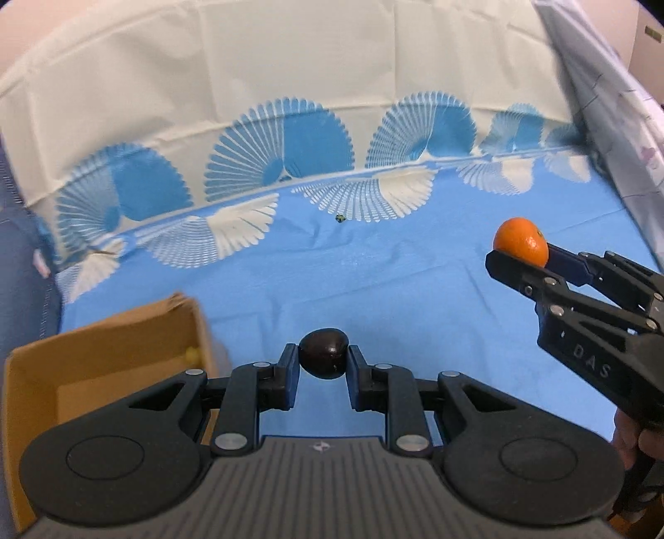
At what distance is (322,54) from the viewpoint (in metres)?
0.400

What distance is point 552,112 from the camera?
57.6 centimetres

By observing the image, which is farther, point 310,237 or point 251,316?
point 310,237

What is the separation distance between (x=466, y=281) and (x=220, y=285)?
1.169 feet

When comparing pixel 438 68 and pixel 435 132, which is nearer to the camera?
pixel 438 68

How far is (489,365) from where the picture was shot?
1.121ft

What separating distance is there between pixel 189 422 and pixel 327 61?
51.8 cm

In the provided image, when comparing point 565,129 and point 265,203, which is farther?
point 565,129

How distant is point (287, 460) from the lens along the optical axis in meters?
0.054

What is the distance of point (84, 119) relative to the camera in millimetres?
319

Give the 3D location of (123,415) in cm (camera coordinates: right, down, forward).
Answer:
(-5.1, 3.5, 6.1)

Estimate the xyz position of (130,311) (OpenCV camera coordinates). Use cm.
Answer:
(-19.1, 3.4, 26.1)

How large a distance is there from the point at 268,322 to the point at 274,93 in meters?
0.352

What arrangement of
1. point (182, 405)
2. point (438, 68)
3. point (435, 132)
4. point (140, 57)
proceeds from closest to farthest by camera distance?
1. point (182, 405)
2. point (140, 57)
3. point (438, 68)
4. point (435, 132)

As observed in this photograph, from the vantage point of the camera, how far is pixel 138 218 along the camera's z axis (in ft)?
1.531

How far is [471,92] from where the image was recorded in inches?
19.88

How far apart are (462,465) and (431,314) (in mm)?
361

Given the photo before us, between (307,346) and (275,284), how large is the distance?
0.949 ft

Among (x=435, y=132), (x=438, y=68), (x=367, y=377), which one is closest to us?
(x=367, y=377)

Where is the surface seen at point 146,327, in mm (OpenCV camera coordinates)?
(-178, 50, 271)

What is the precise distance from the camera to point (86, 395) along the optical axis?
0.954ft

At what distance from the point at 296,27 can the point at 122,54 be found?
0.889 feet

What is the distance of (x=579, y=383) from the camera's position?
30.4 centimetres
